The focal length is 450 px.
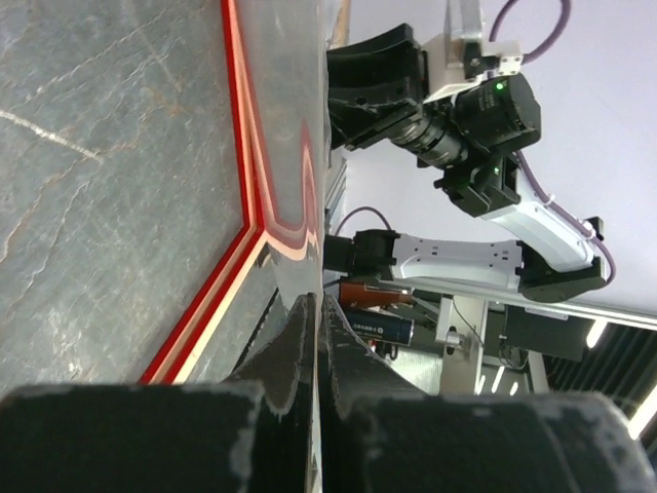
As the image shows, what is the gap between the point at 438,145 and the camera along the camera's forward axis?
0.42 metres

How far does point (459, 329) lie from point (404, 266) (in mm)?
613

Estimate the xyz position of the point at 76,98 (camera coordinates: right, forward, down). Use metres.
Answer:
(-0.120, 0.209, -0.071)

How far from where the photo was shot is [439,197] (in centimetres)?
102.1

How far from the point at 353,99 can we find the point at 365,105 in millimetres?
12

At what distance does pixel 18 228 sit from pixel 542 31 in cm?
87.8

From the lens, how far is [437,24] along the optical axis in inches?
32.45

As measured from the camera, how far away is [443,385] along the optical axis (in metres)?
1.23

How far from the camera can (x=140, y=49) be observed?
248mm

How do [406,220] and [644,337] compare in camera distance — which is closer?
[406,220]

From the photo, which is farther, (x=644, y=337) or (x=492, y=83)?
(x=644, y=337)

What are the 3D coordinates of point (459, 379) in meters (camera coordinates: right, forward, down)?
(0.354, 1.205, 0.360)

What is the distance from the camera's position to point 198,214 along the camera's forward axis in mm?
351

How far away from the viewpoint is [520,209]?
50.5 cm

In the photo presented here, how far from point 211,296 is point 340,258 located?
40.1 cm

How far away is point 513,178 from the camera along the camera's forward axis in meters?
0.48

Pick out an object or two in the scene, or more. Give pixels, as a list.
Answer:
- clear pane (296, 154)
